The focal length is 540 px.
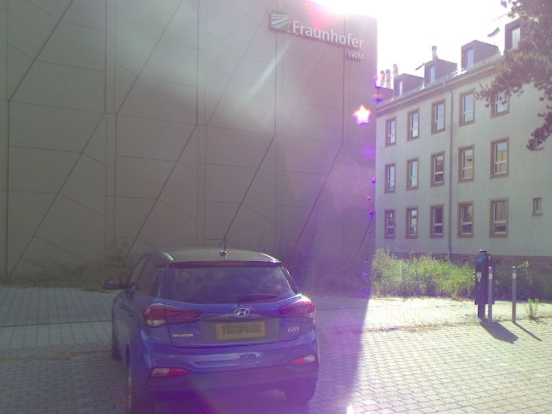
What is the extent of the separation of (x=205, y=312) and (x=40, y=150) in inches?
553

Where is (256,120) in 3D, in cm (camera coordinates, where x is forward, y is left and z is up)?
(1950, 60, 289)

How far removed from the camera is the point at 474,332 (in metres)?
8.63

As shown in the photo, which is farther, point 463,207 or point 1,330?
point 463,207

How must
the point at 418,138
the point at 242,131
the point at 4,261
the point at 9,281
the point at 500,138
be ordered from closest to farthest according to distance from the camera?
the point at 9,281, the point at 4,261, the point at 242,131, the point at 500,138, the point at 418,138

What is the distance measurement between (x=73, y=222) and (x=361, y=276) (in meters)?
8.68

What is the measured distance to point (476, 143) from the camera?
32070 millimetres

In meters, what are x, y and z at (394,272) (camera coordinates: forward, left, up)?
(15.43, -3.49, -1.84)

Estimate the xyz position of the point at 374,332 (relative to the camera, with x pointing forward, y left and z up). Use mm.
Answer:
(8801, -1662, -2026)

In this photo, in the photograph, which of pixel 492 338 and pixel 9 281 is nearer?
pixel 492 338

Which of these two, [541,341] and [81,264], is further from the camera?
[81,264]

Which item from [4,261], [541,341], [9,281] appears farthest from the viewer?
[4,261]

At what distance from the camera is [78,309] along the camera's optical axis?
1074 cm

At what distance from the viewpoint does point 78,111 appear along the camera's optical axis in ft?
57.3

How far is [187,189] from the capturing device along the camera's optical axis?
60.6 ft

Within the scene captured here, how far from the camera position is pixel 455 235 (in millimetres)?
33531

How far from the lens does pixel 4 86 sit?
16.8 metres

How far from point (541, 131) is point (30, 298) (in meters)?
23.0

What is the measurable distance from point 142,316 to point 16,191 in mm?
13658

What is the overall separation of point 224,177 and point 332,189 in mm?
4151

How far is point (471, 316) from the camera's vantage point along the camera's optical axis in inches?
406

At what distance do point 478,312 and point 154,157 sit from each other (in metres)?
11.5

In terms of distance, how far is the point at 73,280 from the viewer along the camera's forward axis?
604 inches
